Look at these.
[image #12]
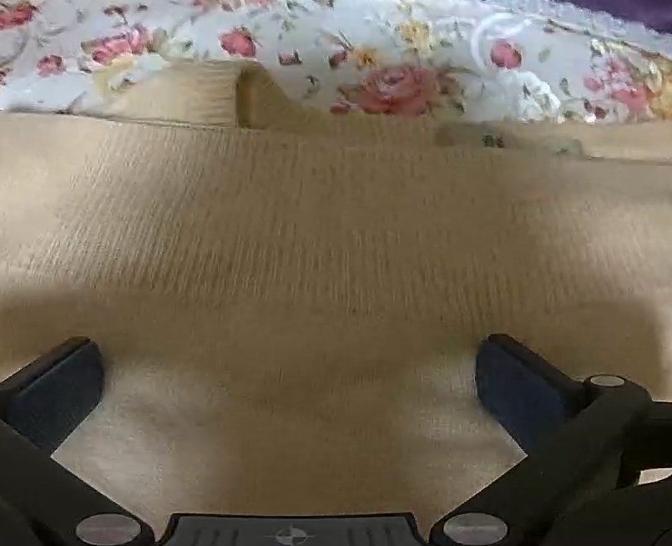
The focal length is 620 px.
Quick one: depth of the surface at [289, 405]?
around 13.6 cm
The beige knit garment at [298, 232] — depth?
around 16.1 cm
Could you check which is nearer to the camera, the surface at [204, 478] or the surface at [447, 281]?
the surface at [204, 478]
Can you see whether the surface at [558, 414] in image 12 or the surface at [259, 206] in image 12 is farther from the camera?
the surface at [259, 206] in image 12
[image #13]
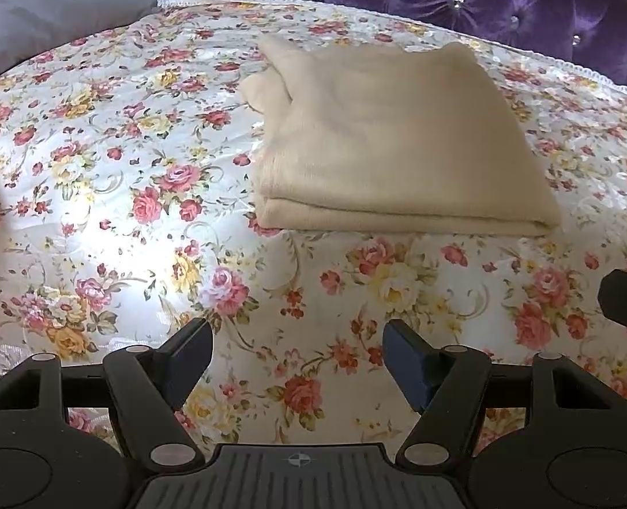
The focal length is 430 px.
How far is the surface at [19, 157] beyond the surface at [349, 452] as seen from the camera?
around 23.0 cm
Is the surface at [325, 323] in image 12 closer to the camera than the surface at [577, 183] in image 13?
yep
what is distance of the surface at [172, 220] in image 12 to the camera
around 15.9 cm
